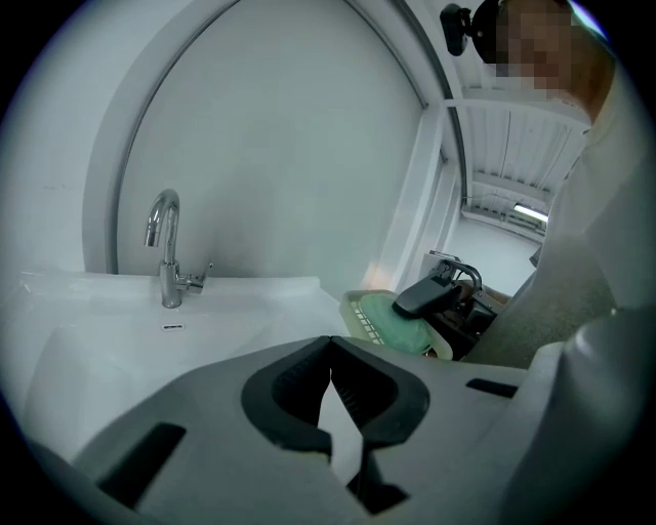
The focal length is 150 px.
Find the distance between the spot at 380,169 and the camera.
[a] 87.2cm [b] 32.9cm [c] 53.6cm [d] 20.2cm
a
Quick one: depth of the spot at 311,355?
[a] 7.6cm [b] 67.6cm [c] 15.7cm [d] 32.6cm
a
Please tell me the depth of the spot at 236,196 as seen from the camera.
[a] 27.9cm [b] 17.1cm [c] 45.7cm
c
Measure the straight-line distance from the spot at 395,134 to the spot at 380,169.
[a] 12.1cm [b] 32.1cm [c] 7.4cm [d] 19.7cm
b
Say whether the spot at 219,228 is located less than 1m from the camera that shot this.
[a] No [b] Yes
b
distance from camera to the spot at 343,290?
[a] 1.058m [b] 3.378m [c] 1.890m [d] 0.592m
a
